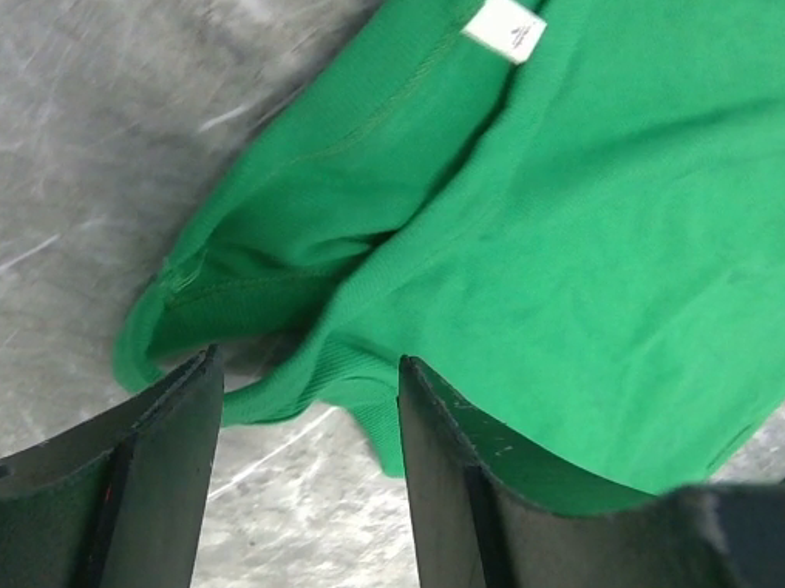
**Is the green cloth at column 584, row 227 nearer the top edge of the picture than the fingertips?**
yes

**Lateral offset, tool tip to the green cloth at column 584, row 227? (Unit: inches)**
right: 4.4 inches

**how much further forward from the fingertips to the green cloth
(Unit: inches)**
4.1 inches

